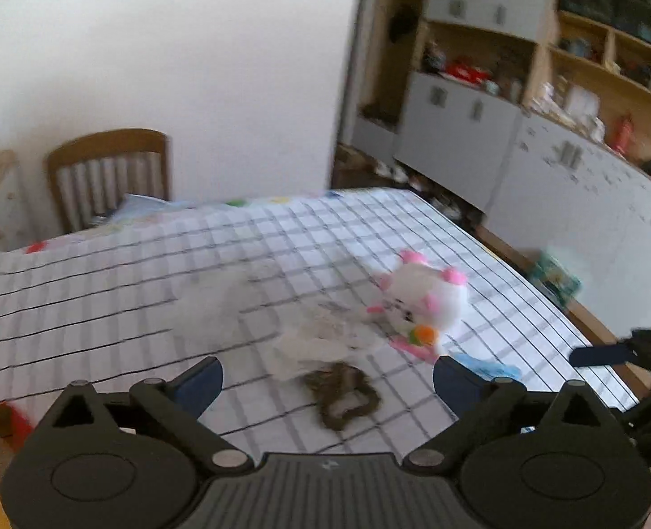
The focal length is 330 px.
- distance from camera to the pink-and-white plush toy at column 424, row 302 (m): 0.340
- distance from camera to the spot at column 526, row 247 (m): 1.900
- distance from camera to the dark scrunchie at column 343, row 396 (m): 0.307
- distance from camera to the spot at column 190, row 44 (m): 0.875
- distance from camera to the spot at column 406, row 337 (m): 0.387
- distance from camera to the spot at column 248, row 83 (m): 1.078
